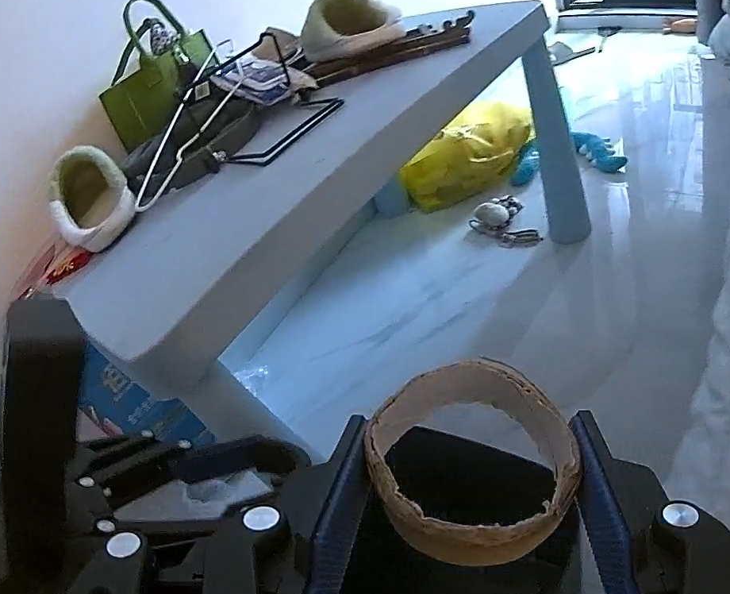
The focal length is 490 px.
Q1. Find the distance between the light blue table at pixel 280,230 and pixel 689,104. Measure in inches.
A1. 49.7

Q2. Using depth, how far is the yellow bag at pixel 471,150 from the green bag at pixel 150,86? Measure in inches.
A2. 27.7

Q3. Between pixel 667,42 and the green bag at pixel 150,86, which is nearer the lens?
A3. green bag at pixel 150,86

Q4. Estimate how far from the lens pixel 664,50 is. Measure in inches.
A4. 53.5

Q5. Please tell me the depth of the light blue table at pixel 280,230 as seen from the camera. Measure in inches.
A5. 14.7

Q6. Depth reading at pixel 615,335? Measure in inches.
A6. 27.1

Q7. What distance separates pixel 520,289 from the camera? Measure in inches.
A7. 33.1

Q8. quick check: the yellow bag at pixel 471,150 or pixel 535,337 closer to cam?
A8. pixel 535,337

